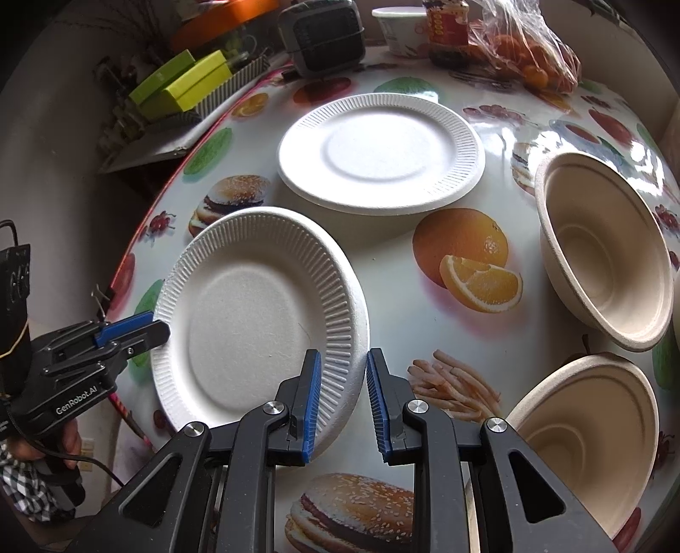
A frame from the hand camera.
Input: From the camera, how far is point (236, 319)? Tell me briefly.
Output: About 16.6 cm.
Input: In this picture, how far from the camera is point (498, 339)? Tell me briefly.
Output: Close to 12.9 cm.
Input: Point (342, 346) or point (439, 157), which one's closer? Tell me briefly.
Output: point (342, 346)
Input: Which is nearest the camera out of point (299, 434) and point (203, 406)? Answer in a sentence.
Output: Point (299, 434) is in front.
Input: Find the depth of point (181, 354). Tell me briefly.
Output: 17.1 cm, roughly.
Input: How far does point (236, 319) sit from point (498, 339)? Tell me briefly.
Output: Estimated: 16.5 cm.
